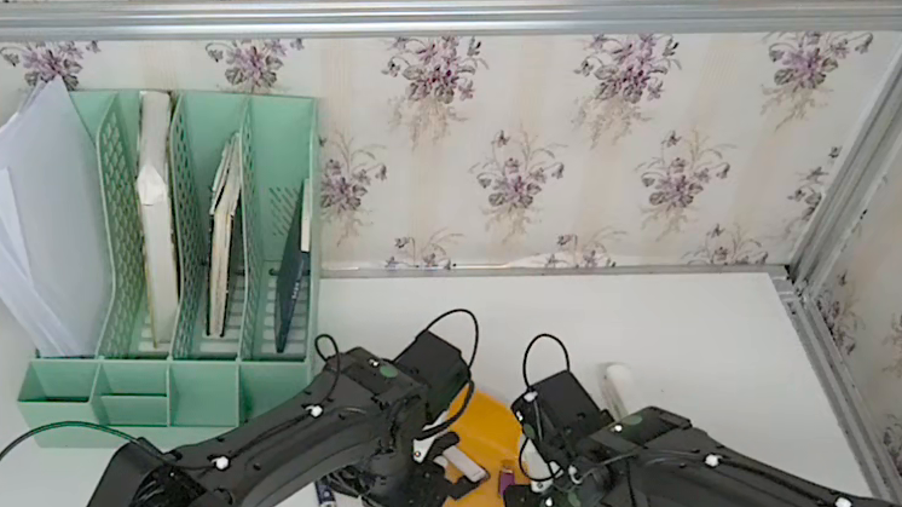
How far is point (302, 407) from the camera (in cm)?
64.5
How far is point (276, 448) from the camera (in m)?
0.608
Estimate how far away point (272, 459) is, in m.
0.597
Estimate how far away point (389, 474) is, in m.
0.801
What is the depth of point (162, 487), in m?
0.574
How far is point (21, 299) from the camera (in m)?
0.991
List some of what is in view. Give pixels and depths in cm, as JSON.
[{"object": "white book in organizer", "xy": [162, 314], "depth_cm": 107.5}]
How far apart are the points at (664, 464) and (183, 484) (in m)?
0.340
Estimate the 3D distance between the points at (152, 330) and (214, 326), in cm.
7.8
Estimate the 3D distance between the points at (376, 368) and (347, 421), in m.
0.081
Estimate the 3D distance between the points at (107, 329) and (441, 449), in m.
0.424
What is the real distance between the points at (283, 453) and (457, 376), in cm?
24.8
